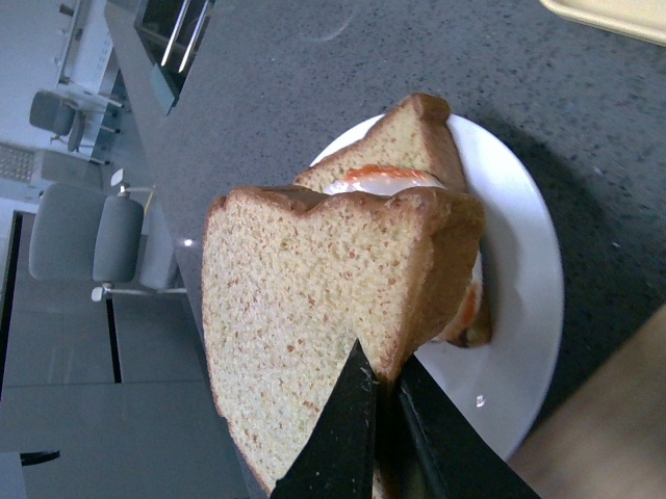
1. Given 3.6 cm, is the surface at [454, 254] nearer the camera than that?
no
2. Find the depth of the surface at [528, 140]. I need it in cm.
18.3 cm
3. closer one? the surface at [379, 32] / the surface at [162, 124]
the surface at [379, 32]
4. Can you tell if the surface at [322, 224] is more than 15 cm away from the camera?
no
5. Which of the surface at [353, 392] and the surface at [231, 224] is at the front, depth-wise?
the surface at [353, 392]
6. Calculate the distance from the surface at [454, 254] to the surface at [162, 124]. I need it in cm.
70.6 cm
